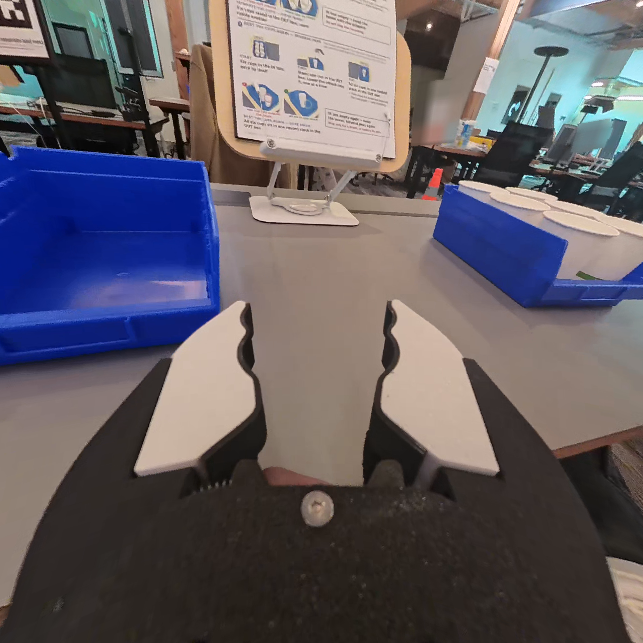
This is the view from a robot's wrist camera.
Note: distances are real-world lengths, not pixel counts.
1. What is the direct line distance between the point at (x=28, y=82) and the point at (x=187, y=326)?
323.0 cm
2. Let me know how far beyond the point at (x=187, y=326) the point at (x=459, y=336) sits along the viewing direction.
9.4 cm
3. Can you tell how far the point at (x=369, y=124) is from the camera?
48.0 cm
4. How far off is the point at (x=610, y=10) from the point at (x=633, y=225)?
766.8 cm
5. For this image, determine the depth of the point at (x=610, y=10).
441.1 cm
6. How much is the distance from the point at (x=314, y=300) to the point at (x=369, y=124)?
36.6 cm
